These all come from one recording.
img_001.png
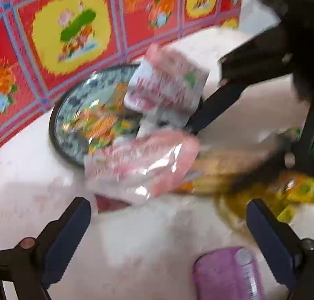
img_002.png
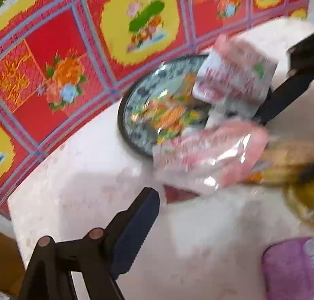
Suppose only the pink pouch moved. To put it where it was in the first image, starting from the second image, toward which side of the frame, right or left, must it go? left
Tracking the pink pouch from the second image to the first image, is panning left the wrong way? no
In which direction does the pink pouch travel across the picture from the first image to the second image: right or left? right
